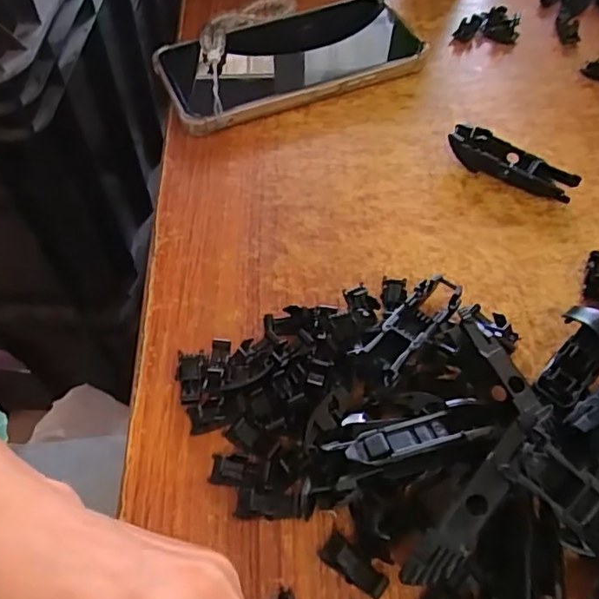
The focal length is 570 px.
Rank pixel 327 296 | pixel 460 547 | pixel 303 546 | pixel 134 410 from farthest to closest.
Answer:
pixel 327 296 > pixel 134 410 > pixel 303 546 > pixel 460 547

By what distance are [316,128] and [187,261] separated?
0.12 metres

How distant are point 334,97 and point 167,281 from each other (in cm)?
16.5

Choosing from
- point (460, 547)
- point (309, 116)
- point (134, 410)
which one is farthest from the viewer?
point (309, 116)

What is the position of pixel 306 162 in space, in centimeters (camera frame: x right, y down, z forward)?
(0.4, -8.1, 33.7)

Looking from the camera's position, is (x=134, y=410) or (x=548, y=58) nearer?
(x=134, y=410)

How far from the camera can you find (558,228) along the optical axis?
0.31 m

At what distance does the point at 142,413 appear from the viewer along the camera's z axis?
9.84 inches

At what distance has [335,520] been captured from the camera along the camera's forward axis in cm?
22.8

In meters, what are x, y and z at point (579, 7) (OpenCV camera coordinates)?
(0.201, -0.210, 0.412)

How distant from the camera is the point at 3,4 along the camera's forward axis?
35.3 centimetres

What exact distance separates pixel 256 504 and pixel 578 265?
0.656 ft

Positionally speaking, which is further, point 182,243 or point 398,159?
point 398,159

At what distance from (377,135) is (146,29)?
407mm

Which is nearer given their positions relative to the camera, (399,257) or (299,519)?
(299,519)

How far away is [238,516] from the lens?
0.23 m

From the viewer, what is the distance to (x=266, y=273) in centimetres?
29.3

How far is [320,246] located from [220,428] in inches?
4.32

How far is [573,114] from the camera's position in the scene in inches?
13.96

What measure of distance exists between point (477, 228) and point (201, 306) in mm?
152

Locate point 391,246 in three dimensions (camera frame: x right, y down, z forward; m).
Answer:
(0.049, -0.028, 0.303)

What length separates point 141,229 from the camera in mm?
662

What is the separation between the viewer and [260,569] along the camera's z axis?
0.22m
